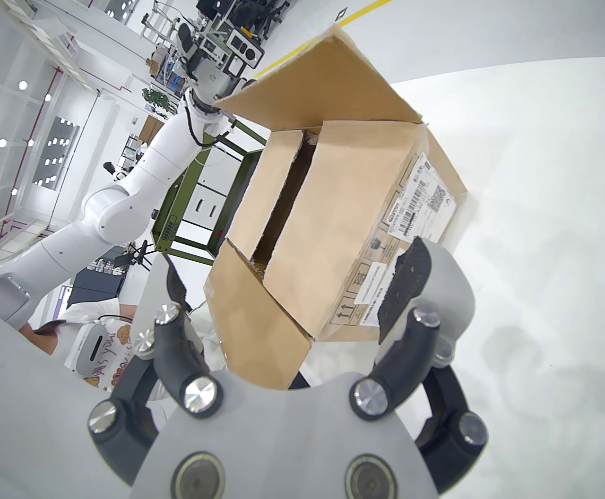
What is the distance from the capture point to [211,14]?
3.46 metres

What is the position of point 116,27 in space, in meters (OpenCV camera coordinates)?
(-3.913, -4.752, 4.472)

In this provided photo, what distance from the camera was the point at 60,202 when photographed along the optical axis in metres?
5.16

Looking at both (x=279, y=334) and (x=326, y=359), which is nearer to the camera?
(x=279, y=334)

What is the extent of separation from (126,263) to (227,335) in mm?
4843

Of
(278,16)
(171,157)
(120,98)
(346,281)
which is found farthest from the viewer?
(120,98)

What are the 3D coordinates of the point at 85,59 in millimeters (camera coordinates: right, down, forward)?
(-4917, -4324, 4792)

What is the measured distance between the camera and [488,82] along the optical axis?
0.981 feet

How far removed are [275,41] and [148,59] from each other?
3.66 meters

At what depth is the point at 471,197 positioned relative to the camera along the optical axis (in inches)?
11.35

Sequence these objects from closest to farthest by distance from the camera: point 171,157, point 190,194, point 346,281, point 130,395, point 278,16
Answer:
1. point 130,395
2. point 346,281
3. point 171,157
4. point 190,194
5. point 278,16

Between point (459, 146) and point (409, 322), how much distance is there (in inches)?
14.07

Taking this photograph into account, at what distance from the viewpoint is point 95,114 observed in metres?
5.14

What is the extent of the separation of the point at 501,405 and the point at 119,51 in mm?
7566

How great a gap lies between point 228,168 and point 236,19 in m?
3.27

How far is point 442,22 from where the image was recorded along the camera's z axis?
112.6 centimetres

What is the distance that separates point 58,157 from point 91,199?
23.753ft

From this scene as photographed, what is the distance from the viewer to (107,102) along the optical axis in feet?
17.03

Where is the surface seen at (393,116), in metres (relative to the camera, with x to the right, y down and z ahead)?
(0.095, -0.119, 0.208)

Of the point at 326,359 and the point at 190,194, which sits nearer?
the point at 326,359

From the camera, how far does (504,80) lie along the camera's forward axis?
28.2cm

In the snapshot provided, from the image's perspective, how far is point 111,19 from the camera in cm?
437.1

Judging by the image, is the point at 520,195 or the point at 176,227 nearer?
the point at 520,195
